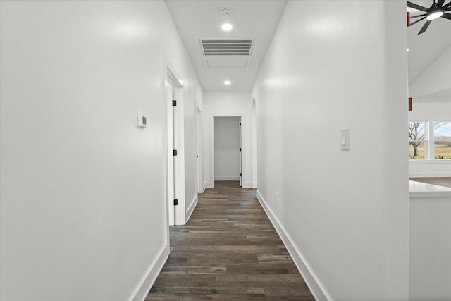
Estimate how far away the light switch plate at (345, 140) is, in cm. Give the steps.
Edges: (345, 128), (345, 150)
True size ~ 11.8 cm
Size in pixels = 150 - 128 = 22 px
Focal length ~ 230 px
Distance from the camera = focal length * true size / size in pixels = 230 * 11.8 / 22 = 123.4 cm
